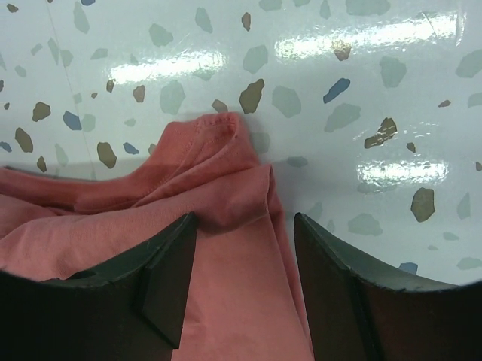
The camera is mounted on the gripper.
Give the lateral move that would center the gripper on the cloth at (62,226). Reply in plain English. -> Estimate: 0.098 m left.
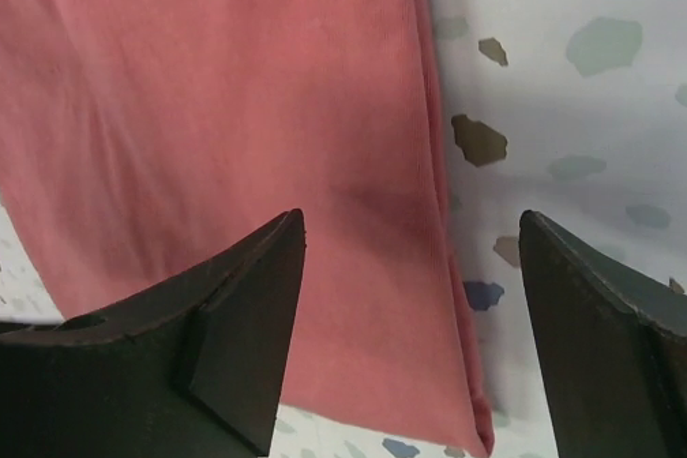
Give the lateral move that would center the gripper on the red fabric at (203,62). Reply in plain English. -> Estimate: 0.070 m left.
